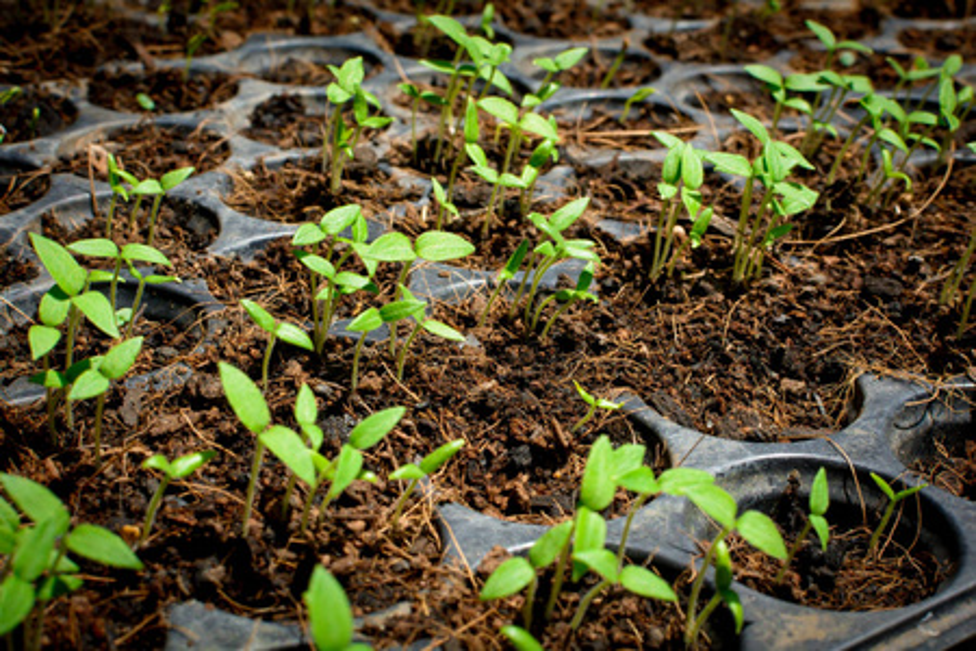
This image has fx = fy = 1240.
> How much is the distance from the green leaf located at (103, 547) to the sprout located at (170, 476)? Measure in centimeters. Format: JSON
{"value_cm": 2.1}
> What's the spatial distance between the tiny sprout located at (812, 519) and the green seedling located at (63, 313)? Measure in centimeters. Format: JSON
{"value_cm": 16.4}
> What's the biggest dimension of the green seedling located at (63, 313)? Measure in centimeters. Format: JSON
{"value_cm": 3.9}
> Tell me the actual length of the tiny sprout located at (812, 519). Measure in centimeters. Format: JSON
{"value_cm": 2.5}
